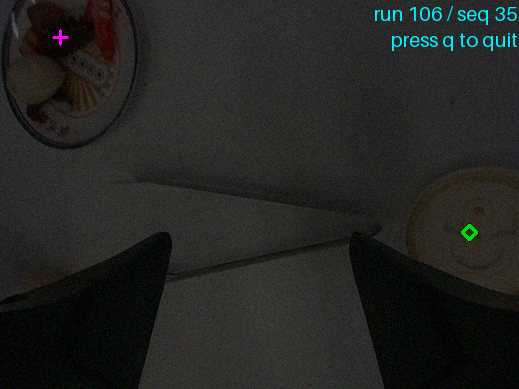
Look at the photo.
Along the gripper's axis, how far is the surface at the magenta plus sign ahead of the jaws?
~27.5 cm
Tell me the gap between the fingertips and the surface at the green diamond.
~20.5 cm
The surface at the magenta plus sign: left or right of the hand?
left
